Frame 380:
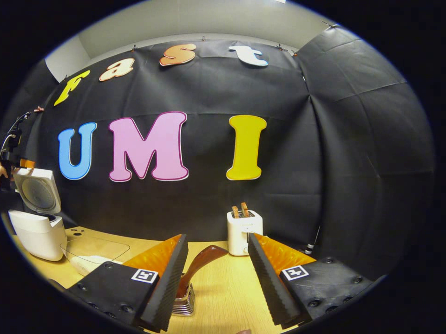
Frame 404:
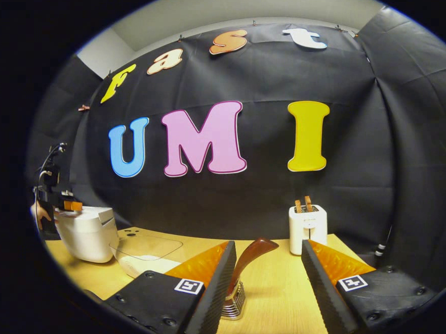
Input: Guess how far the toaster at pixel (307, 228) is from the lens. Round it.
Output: ~39 cm
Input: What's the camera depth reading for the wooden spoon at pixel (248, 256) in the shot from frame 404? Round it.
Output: ~19 cm
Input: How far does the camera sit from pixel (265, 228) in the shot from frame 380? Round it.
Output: ~61 cm
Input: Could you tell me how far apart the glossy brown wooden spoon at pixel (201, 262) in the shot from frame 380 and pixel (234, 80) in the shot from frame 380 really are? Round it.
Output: ~75 cm
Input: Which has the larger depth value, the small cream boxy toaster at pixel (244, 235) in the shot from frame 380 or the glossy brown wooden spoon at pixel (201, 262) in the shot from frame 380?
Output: the small cream boxy toaster
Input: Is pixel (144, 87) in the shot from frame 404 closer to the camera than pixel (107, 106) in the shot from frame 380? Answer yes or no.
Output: no
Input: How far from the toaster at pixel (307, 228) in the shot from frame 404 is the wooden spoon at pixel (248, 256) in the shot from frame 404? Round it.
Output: ~30 cm
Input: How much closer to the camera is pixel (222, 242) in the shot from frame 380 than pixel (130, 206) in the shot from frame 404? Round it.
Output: 18 cm
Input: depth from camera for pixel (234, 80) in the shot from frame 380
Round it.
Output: ~59 cm
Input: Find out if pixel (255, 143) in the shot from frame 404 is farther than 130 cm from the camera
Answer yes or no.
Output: no
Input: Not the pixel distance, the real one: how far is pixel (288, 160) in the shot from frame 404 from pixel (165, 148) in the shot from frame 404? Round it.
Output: ~51 cm
